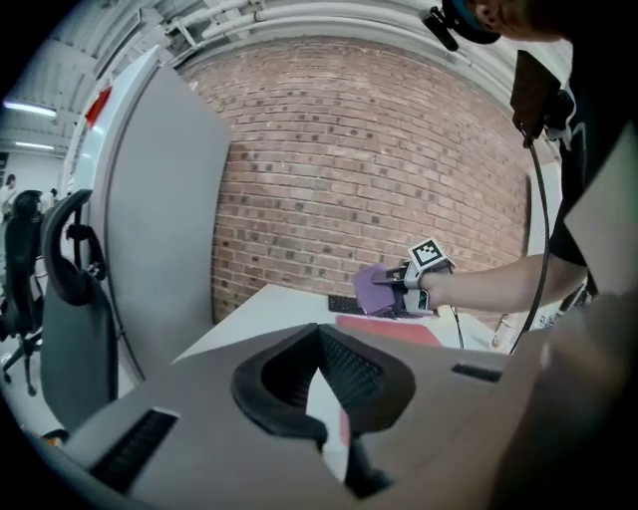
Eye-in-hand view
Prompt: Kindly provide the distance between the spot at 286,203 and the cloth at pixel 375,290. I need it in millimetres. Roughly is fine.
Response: 539 millimetres

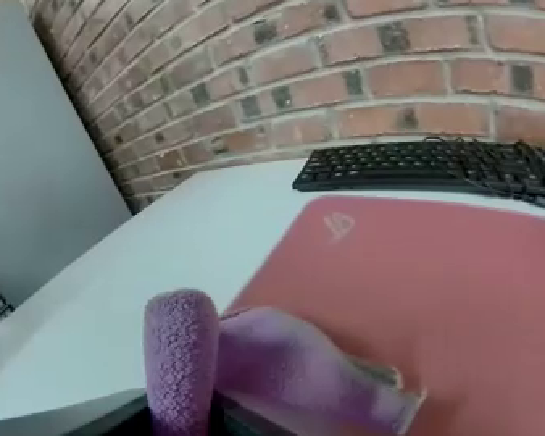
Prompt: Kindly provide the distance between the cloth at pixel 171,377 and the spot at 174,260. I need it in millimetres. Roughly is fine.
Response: 205 millimetres

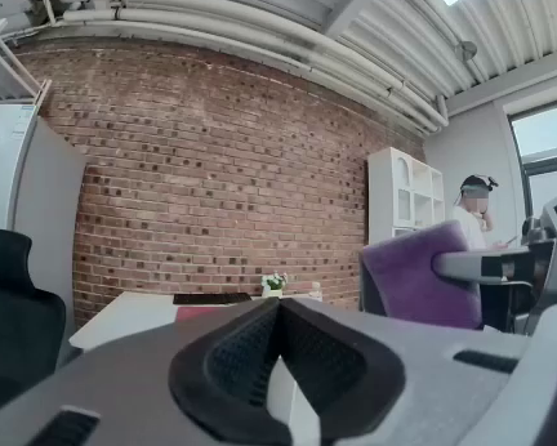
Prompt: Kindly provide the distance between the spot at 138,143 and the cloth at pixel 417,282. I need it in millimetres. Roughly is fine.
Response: 1388 millimetres

